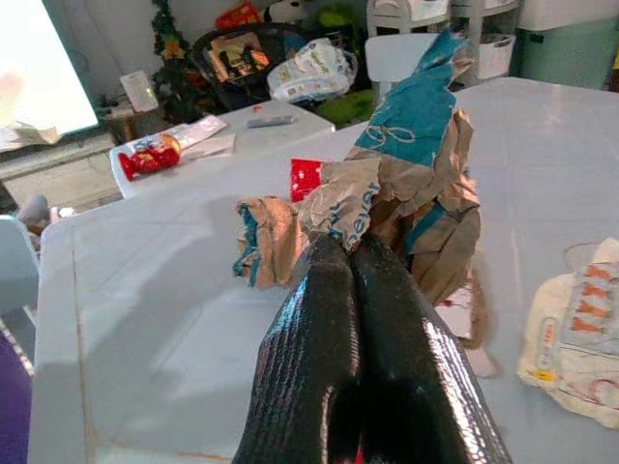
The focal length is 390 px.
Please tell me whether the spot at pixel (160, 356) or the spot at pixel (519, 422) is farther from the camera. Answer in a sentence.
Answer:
Given the spot at pixel (160, 356) and the spot at pixel (519, 422), the farther one from the lens is the spot at pixel (160, 356).
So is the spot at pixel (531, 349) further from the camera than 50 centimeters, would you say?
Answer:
no
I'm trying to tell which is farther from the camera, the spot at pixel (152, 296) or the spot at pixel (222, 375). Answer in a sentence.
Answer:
As for the spot at pixel (152, 296) and the spot at pixel (222, 375), the farther away is the spot at pixel (152, 296).
